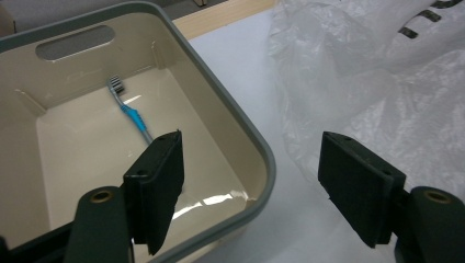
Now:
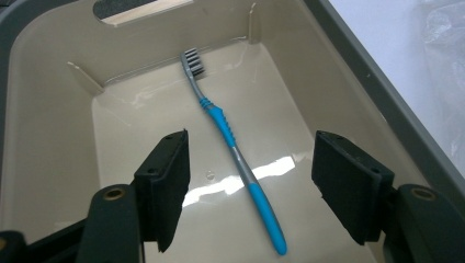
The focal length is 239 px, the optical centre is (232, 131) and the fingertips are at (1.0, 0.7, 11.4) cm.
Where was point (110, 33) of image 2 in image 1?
[49, 67]
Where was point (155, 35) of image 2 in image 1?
[85, 67]
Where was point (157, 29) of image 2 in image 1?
[86, 62]
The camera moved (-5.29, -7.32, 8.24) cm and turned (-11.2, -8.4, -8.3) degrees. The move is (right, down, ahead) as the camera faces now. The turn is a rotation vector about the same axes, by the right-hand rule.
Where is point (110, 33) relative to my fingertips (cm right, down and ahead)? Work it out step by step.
Match in image 1: (49, 67)
Lens distortion: small
Corrected for the turn = (49, 67) rotated by (11.2, 8.4, 8.3) degrees = (101, -1)
Parallax in y = -1 - 33 = -34 px
Pixels from centre = -1 - 131 = -132 px
Depth = (focal length * move down - pixels from centre * move ahead) / parallax = (239 * (-7.32) - (-132) * 8.24) / (-34) = (-1749.48 - (-1087.68)) / (-34) = -661.8 / (-34) = 19.5 cm
Right of the camera ≈ -10.1 cm
Down from the camera ≈ -8.1 cm
From the fingertips = (right, down, depth) - fingertips = (-10.1, -8.1, 19.5) - (1.0, 0.7, 11.4) = (-11.1, -8.8, 8.1) cm
Between the fingers? no
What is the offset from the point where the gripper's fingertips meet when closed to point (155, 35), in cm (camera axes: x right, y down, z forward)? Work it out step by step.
Match in image 1: (85, 67)
Lens distortion: small
Corrected for the turn = (85, 67) rotated by (11.2, 8.4, 8.3) degrees = (134, 2)
Parallax in y = 2 - 35 = -33 px
Pixels from centre = 2 - 131 = -129 px
Depth = (focal length * move down - pixels from centre * move ahead) / parallax = (239 * (-7.32) - (-129) * 8.24) / (-33) = (-1749.48 - (-1062.96)) / (-33) = -686.52 / (-33) = 20.8 cm
Right of the camera = (x - centre x) * depth / focal length = (155 - 232) * 20.8 / 239 = -6.7 cm
Down from the camera = (y - centre y) * depth / focal length = (35 - 131) * 20.8 / 239 = -8.4 cm
From the fingertips = (right, down, depth) - fingertips = (-6.7, -8.4, 20.8) - (1.0, 0.7, 11.4) = (-7.7, -9.1, 9.4) cm
Between the fingers? no
